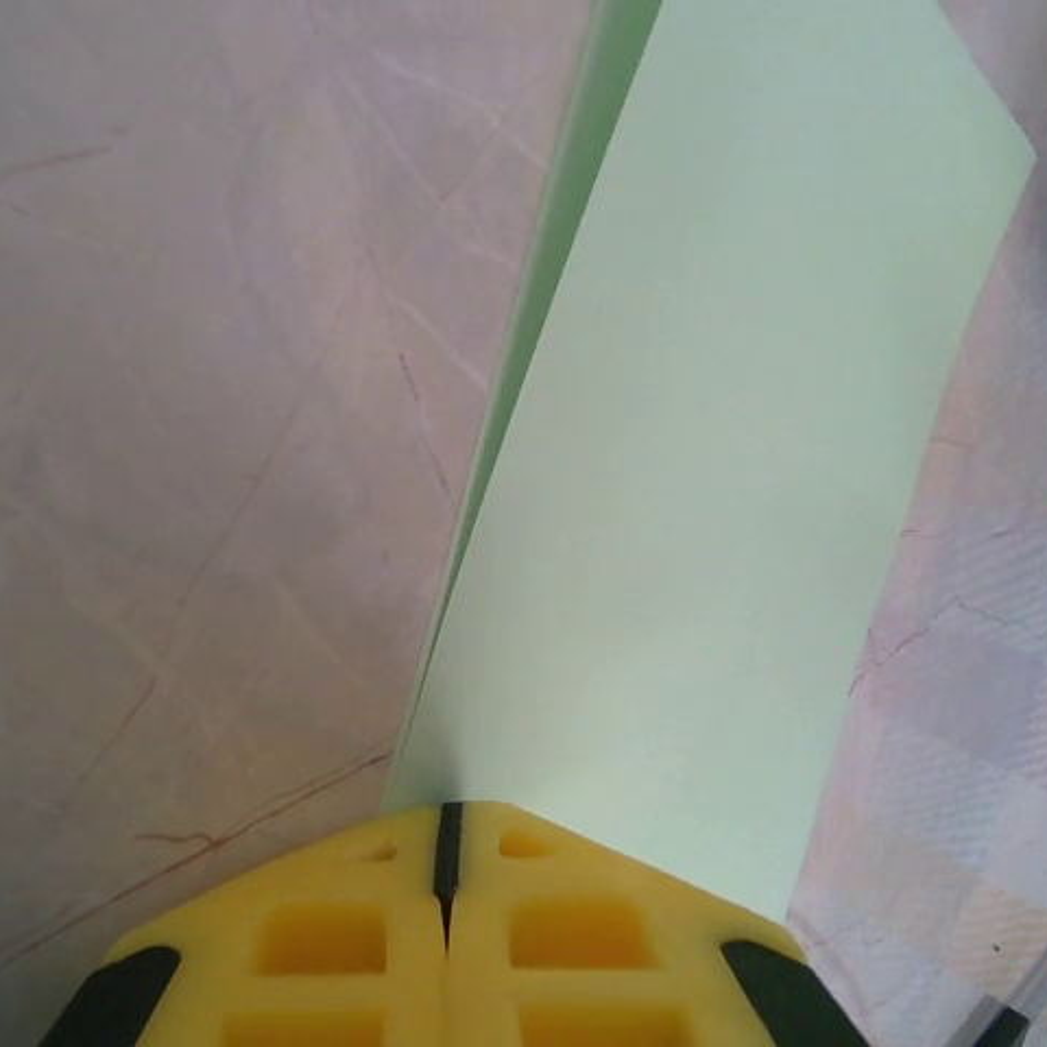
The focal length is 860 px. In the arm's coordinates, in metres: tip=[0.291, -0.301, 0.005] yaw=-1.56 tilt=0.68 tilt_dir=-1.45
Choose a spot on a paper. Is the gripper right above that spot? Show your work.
Paper: at (814, 169)
Going straight down, the gripper lands at: (438, 845)
Error right in the image ≈ 0.056 m
Error up in the image ≈ 0.068 m
Image right, in the arm's axes = (cos(yaw), sin(yaw)) = (cos(-1.56), sin(-1.56)) = (0.011, -1.000)
Image up, in the arm's axes = (-sin(yaw), cos(yaw)) = (1.000, 0.011)
Move = error right × image right + error up × image up = 0.056 × (0.011, -1.000) + 0.068 × (1.000, 0.011) = (0.069, -0.055) m
Goal = tip + move = (0.291, -0.301) + (0.069, -0.055) = (0.360, -0.356) m
Length of the move = √(0.069² + (-0.055)²) = 0.088 m
Lined up (within 0.02 m)? 0.088 ≥ 0.02, so no
